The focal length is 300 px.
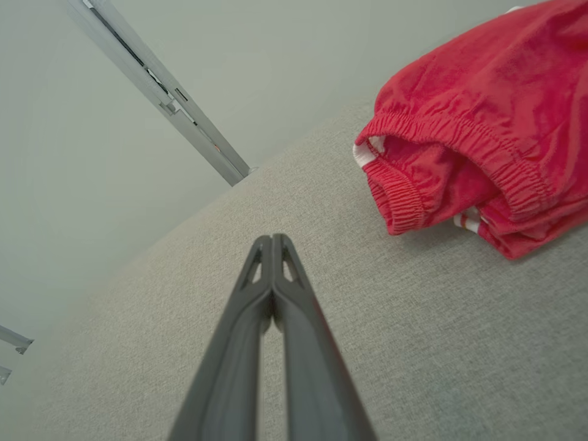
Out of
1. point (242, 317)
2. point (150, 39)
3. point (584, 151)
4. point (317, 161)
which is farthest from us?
point (150, 39)

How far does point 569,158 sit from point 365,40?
626 millimetres

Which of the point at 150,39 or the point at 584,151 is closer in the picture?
the point at 584,151

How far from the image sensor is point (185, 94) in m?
0.66

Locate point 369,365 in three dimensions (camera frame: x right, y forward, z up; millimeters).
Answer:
(45, 187, -88)

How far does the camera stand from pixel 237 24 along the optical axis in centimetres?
59.9

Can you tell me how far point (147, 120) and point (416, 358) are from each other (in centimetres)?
70.2

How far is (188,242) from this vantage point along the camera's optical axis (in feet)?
1.37

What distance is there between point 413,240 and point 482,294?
0.06 metres

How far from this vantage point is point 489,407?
151 millimetres

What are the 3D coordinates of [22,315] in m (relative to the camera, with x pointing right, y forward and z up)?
(-0.920, 0.913, -0.323)

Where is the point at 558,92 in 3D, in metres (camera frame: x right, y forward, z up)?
(0.142, 0.172, 0.069)

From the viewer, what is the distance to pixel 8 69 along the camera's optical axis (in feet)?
1.79

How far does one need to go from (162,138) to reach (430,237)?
65.7 centimetres

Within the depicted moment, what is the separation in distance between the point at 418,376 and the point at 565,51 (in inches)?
7.84

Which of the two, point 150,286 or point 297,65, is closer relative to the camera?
point 150,286

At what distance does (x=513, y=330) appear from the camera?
163 millimetres

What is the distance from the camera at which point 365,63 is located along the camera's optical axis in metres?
0.69

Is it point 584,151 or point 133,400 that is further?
point 133,400

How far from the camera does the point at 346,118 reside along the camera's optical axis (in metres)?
0.41

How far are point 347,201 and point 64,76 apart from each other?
2.202ft

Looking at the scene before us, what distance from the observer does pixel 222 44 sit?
0.61 meters

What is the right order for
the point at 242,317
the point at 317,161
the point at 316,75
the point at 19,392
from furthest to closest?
the point at 316,75
the point at 19,392
the point at 317,161
the point at 242,317
